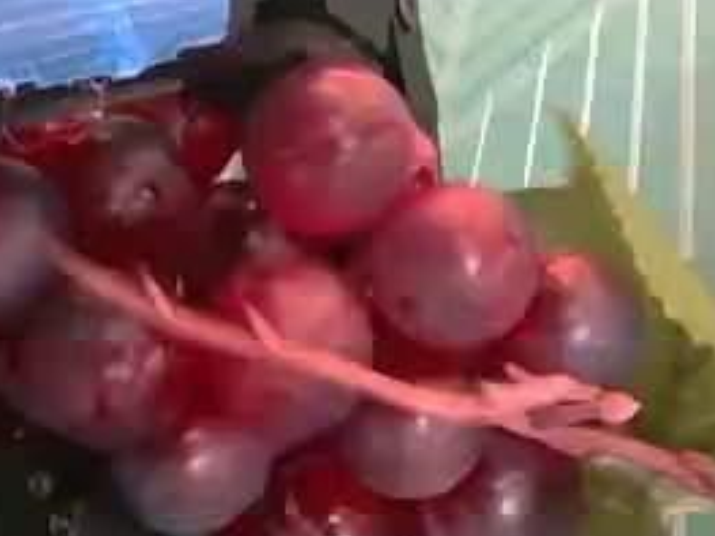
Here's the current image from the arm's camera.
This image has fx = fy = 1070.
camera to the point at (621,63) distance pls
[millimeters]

~243 millimeters.

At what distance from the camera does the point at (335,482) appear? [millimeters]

~118 millimeters.

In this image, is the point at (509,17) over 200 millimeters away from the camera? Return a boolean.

True

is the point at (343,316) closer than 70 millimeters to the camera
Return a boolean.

False

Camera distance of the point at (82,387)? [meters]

~0.105 meters.

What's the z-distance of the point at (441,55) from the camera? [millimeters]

~246 millimeters.

